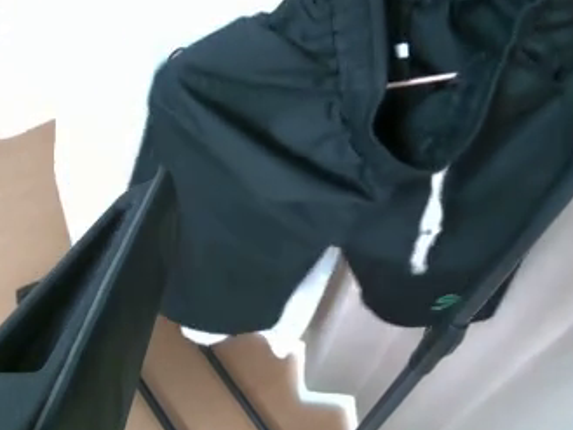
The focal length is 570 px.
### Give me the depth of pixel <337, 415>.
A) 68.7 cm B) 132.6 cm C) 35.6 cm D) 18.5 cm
B) 132.6 cm

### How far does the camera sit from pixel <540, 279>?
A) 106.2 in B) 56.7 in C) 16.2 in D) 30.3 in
D) 30.3 in

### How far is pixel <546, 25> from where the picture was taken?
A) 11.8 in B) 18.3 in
B) 18.3 in

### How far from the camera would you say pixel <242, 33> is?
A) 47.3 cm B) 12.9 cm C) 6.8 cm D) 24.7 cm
A) 47.3 cm

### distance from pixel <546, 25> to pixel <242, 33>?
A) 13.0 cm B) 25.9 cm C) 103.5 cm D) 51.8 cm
B) 25.9 cm

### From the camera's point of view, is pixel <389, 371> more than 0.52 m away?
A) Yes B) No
A) Yes

